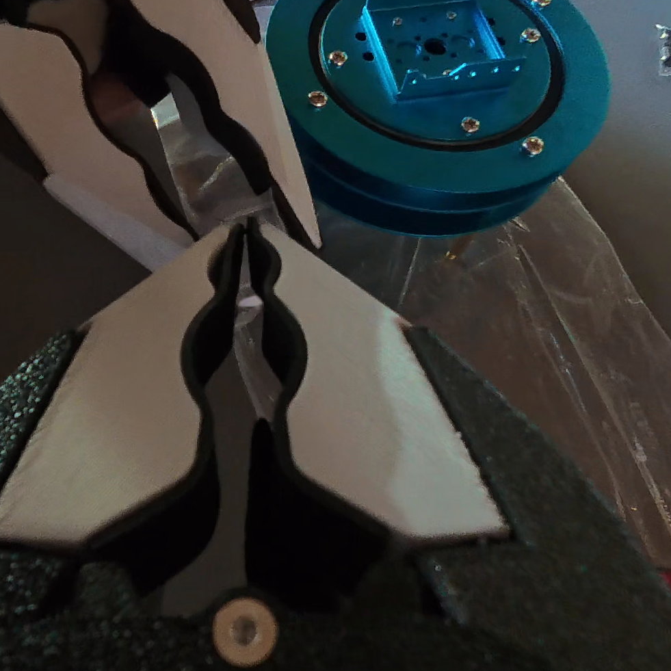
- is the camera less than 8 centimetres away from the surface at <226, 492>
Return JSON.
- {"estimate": false}
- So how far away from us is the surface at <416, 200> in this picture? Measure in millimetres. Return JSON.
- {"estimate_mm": 180}
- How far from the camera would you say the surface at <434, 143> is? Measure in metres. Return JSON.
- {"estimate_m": 0.181}
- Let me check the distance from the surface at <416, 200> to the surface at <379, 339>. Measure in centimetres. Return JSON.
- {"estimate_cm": 9.7}
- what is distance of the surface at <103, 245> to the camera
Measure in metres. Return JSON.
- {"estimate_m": 0.227}
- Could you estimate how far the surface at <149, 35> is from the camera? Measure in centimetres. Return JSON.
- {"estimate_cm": 14.4}
